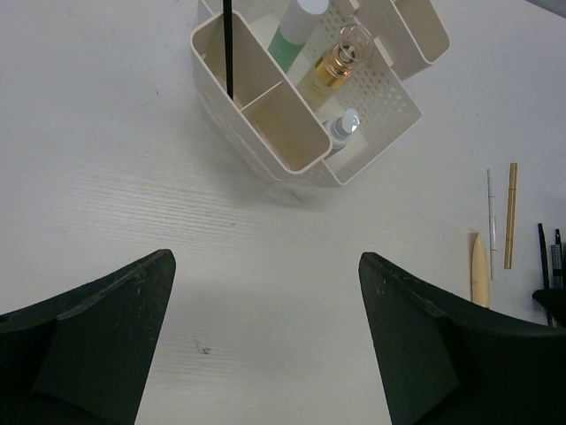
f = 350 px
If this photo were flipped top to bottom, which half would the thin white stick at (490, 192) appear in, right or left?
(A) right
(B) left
A
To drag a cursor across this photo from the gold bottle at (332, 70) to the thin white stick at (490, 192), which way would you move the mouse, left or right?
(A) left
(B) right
B
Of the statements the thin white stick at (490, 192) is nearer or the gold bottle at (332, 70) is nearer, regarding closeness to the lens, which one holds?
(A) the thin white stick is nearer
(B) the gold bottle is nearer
B
